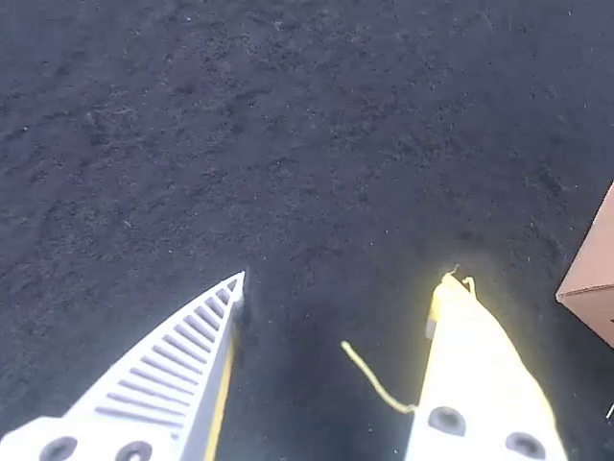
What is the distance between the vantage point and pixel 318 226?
193 mm

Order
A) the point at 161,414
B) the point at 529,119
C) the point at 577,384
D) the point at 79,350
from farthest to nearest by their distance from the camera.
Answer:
the point at 529,119 → the point at 577,384 → the point at 79,350 → the point at 161,414

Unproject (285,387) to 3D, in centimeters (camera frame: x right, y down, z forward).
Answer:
(-0.4, 6.4, 17.2)

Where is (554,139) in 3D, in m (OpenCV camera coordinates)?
(0.139, -0.045, 0.236)

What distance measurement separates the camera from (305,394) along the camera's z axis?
0.565 feet

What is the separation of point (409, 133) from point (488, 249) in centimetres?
6.8

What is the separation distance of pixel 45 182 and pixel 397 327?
0.16 metres

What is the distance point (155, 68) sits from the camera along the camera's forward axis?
19.7 cm

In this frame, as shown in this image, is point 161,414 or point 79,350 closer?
point 161,414

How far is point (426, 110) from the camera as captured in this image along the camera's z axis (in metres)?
0.22

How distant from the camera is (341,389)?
175 millimetres

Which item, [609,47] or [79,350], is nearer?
[79,350]

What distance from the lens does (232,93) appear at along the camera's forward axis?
202 millimetres

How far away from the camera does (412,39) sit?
235 millimetres

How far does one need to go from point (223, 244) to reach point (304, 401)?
2.78 inches

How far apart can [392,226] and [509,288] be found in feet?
0.20

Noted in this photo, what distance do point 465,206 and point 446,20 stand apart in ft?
0.36

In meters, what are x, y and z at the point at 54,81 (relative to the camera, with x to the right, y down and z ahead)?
(-0.103, -0.061, 0.185)

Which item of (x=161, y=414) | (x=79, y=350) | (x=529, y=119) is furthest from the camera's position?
(x=529, y=119)

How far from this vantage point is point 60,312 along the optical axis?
0.16 metres

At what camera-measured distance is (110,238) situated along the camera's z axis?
0.17m

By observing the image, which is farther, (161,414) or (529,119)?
(529,119)

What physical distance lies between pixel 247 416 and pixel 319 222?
84 millimetres
